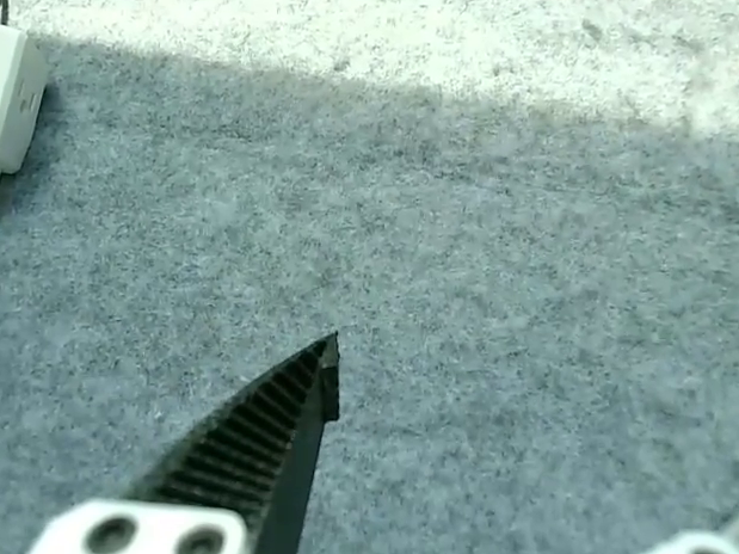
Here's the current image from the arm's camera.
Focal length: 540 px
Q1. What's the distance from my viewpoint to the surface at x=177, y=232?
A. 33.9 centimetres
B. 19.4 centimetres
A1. B.

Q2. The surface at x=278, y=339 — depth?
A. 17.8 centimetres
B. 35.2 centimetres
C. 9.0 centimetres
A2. A.

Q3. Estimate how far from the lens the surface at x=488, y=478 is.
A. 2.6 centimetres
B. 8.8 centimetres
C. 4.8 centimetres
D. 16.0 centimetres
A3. D.

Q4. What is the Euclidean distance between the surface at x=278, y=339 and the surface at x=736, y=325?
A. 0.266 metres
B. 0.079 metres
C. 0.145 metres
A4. C.

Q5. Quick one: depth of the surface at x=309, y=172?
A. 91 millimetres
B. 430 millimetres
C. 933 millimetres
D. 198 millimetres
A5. D.

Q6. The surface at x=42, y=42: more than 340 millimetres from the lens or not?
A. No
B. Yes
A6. A.

